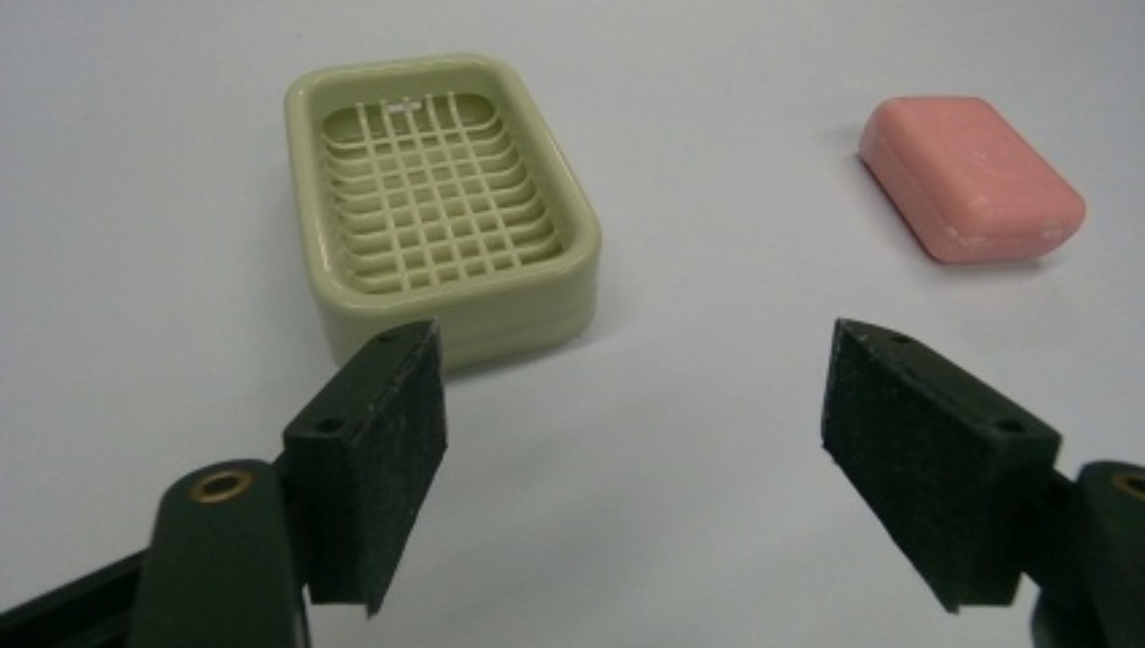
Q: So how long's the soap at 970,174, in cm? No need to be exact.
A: 9cm
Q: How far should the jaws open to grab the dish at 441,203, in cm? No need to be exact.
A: 8cm
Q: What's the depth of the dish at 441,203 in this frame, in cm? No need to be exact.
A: 20cm
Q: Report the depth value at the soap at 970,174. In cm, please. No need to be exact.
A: 22cm
